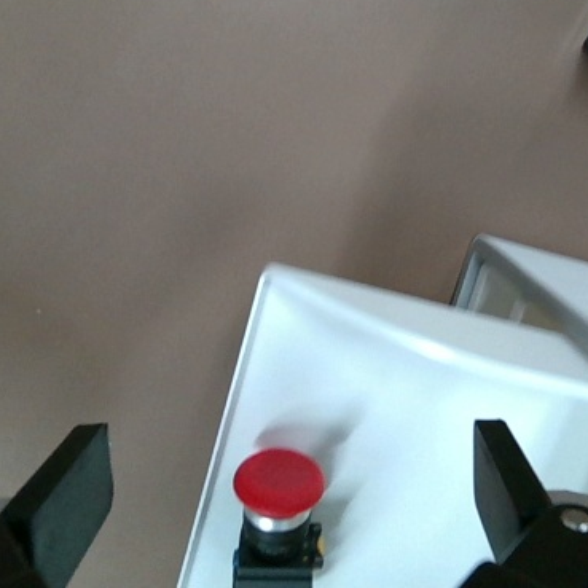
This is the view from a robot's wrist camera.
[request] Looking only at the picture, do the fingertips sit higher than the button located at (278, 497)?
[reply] yes
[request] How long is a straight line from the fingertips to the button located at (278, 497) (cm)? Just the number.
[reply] 10.9
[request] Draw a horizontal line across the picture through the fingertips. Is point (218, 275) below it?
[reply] no
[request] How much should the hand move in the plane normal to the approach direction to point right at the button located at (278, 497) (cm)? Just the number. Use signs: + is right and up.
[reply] -1.1, -7.0
